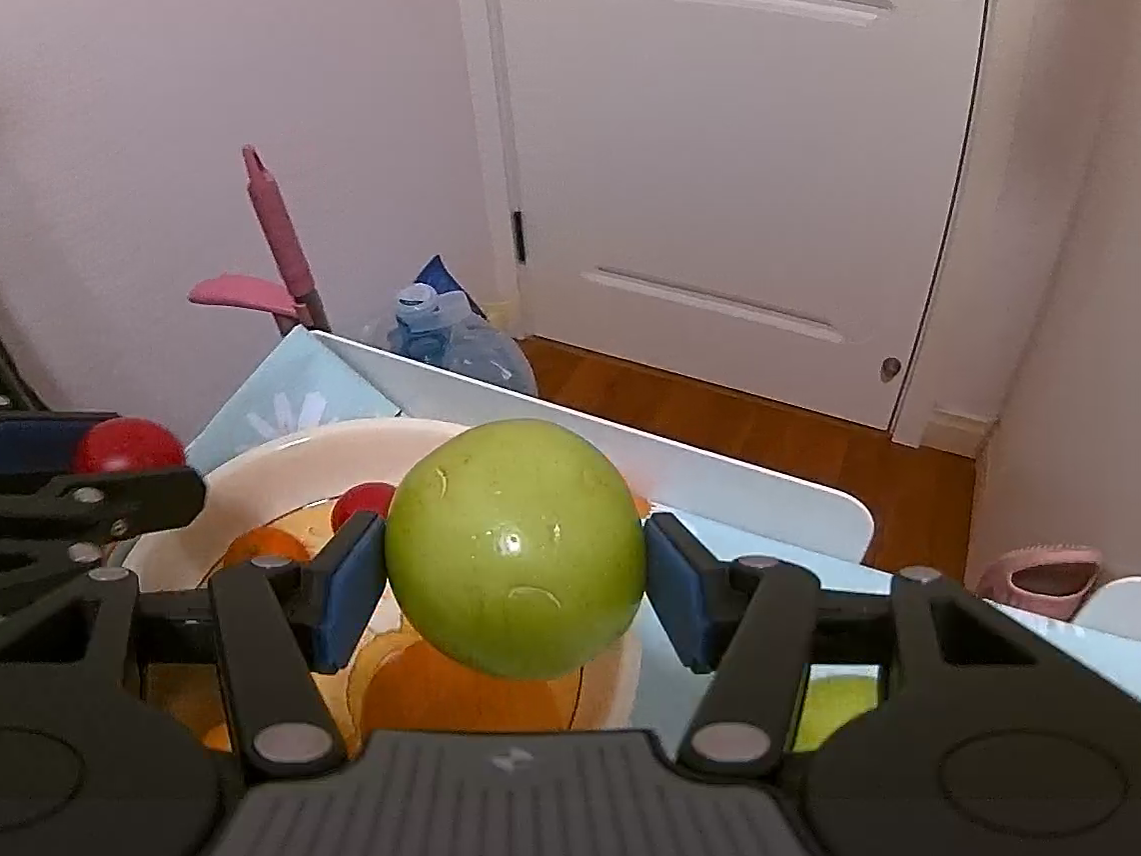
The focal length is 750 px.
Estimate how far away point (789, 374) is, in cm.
132.4
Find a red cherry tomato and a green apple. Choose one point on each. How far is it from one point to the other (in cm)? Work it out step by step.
Red cherry tomato: at (124, 441), depth ≈ 18.4 cm
Green apple: at (512, 531), depth ≈ 11.8 cm
Gap in the image plane ≈ 10.6 cm
Depth gap = 18.4 − 11.8 = 6.6 cm
Distance = √(gap in the image plane² + depth gap²) = √(10.6² + 6.6²) = 12.5 cm
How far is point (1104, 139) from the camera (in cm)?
73.0
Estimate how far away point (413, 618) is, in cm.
12.7
